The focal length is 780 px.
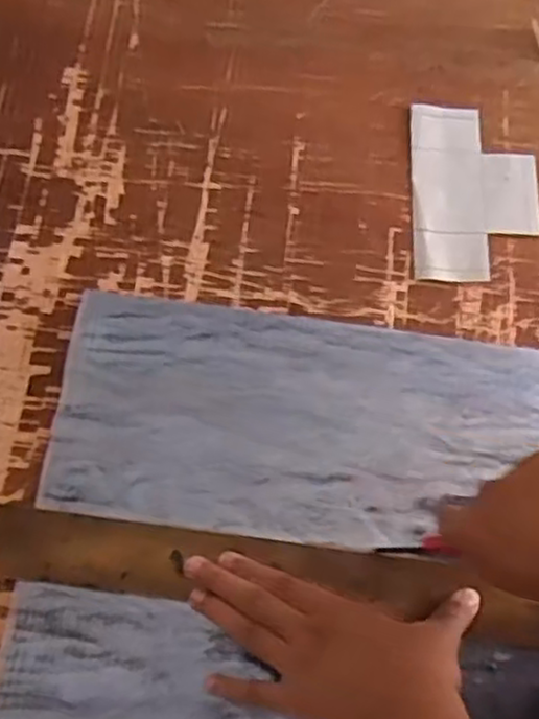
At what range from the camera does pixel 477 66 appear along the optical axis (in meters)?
0.71

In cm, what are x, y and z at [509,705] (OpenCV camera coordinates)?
(16.1, 23.3, 50.9)

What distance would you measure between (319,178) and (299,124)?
57mm

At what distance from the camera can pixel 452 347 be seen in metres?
0.59

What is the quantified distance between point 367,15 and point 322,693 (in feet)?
1.93

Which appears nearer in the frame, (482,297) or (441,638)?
(441,638)

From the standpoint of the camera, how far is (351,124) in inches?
26.66

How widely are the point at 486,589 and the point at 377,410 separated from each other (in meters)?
0.15

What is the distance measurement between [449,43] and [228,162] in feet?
0.78

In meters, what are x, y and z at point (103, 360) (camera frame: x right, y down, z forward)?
(-0.122, 0.001, 0.579)

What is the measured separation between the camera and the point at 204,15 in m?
0.73

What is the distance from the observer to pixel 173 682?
0.49 m

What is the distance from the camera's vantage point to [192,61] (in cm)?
70.8

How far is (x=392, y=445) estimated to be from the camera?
55.8cm

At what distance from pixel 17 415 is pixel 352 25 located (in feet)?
1.51

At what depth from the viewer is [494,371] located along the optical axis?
0.58m

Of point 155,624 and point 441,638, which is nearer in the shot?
point 441,638

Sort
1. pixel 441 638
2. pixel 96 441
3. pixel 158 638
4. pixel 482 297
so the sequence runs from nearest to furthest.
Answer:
pixel 441 638
pixel 158 638
pixel 96 441
pixel 482 297

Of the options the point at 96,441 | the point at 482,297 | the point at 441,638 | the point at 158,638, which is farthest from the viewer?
the point at 482,297

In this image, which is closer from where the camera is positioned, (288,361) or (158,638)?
(158,638)

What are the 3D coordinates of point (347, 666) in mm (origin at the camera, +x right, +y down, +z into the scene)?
(46, 180, 446)

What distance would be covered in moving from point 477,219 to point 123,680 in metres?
0.44

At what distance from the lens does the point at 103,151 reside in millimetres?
666
